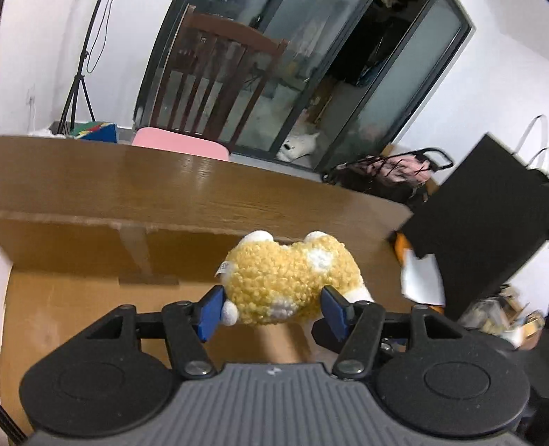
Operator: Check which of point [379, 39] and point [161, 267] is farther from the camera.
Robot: point [379, 39]
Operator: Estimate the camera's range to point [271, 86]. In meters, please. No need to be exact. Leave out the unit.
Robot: 1.8
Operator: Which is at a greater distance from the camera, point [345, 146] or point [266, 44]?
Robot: point [345, 146]
